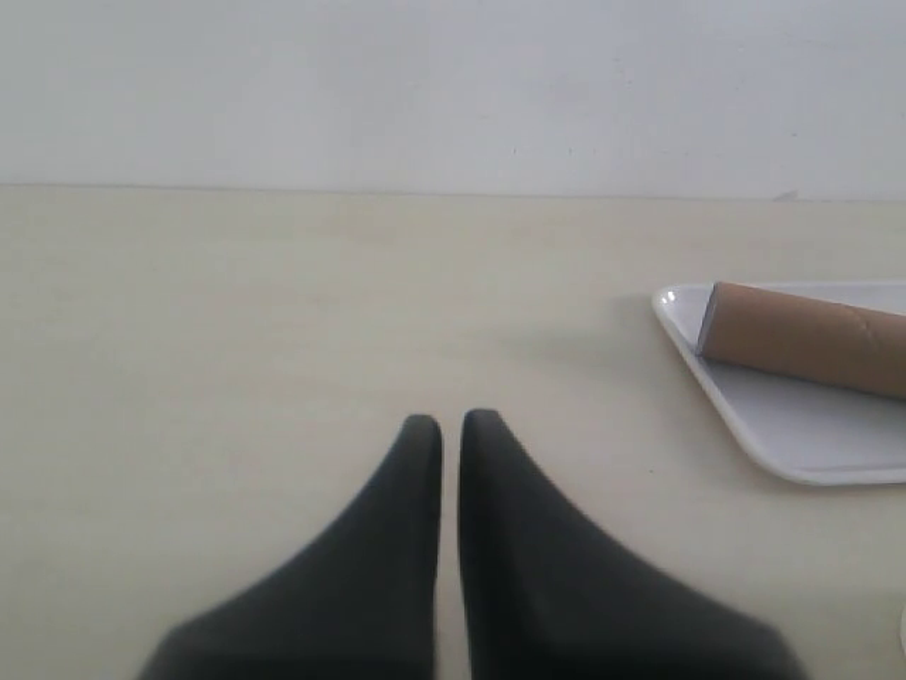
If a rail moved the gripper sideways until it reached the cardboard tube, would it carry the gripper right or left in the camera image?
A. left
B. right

B. right

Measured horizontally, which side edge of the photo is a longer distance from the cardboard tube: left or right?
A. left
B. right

A. left

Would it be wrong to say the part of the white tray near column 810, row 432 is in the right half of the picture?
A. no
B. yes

A. no

